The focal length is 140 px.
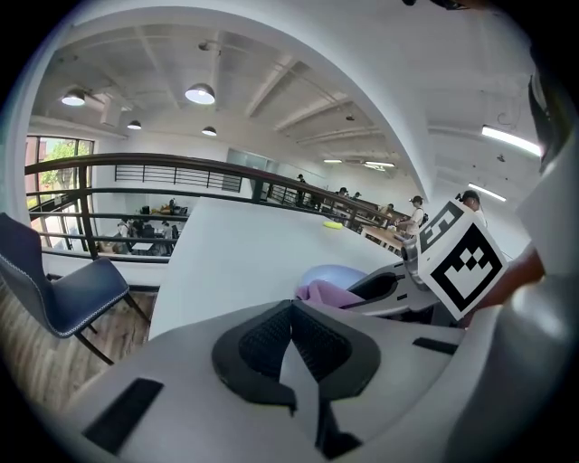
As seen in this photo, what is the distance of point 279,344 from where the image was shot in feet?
0.28

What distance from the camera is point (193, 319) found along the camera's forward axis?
13.6 cm

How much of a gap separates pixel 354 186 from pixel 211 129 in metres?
6.28

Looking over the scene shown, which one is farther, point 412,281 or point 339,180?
point 339,180

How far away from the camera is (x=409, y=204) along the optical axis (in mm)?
4423

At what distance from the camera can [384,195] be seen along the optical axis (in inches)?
197.53

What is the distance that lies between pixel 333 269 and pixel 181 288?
0.30m

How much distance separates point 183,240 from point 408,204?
6673 mm

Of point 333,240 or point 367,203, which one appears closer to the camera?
point 333,240

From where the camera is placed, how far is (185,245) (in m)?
0.27

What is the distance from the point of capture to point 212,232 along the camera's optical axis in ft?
1.21

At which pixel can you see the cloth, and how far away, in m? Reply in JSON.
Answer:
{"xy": [327, 290], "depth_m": 0.176}

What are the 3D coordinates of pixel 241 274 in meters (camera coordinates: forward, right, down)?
(0.249, -0.092, 0.080)

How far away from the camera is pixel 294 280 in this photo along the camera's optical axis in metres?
0.28

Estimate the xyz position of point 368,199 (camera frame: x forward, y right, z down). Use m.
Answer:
(5.406, 3.476, -1.466)

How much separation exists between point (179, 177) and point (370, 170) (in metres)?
8.52

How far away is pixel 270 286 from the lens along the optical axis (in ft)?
0.80

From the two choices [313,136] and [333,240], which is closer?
[333,240]
